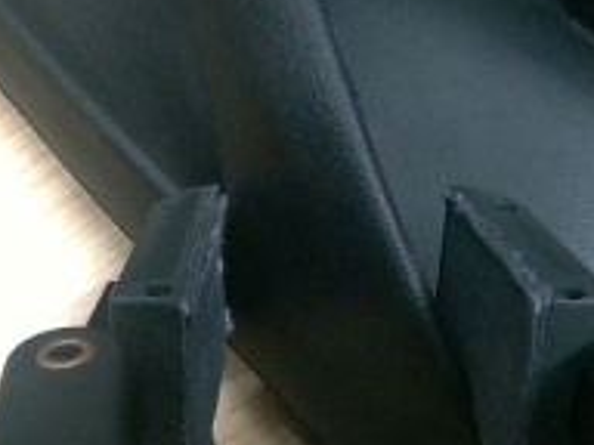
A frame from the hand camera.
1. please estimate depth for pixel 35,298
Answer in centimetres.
13.0 centimetres
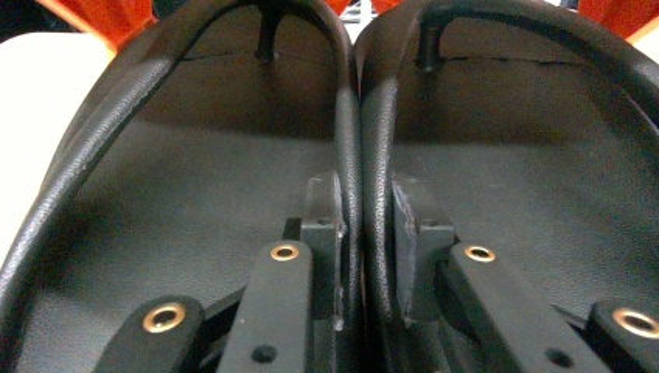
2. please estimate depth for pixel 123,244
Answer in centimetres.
12.6 centimetres
